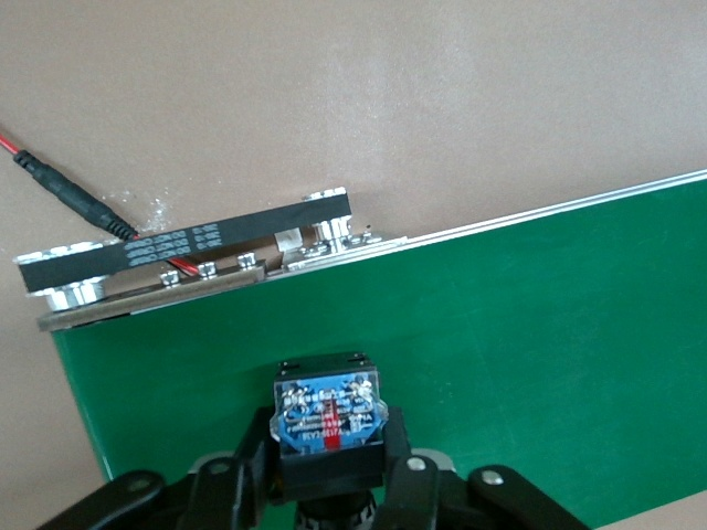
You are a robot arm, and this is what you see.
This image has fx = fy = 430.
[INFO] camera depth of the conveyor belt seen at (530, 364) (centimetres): 17.9
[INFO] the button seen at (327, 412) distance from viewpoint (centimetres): 13.5
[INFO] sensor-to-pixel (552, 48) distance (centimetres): 23.3
